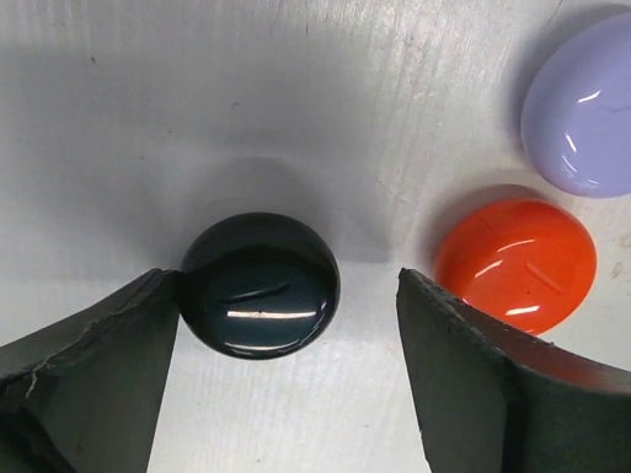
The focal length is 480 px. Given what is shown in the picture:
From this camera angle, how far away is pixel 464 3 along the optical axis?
124 millimetres

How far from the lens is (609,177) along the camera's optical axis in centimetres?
13.4

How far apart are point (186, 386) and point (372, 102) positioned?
12.0 centimetres

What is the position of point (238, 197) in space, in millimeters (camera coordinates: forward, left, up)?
(142, 23, 12)

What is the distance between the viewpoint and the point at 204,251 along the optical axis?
133 millimetres

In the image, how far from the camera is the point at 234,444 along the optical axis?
7.69 inches

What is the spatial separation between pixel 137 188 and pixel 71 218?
0.02 metres

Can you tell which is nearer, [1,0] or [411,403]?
[1,0]

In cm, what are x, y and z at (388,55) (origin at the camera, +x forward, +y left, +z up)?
(12.8, -1.9, 4.8)

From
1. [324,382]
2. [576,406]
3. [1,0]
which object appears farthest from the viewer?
[324,382]

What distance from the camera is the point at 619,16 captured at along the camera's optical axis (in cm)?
12.1

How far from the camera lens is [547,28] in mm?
130

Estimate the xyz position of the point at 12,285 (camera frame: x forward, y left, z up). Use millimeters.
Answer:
(146, 95, -16)

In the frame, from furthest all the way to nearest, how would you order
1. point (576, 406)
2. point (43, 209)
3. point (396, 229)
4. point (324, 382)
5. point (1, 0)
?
point (324, 382)
point (396, 229)
point (43, 209)
point (1, 0)
point (576, 406)

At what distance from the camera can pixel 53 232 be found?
5.47 inches

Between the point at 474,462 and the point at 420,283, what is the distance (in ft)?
0.16

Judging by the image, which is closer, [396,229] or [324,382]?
[396,229]

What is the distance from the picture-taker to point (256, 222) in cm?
13.5

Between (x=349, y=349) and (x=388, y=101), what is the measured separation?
3.56 inches

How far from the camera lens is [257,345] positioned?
13.6cm

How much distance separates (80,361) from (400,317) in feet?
0.30
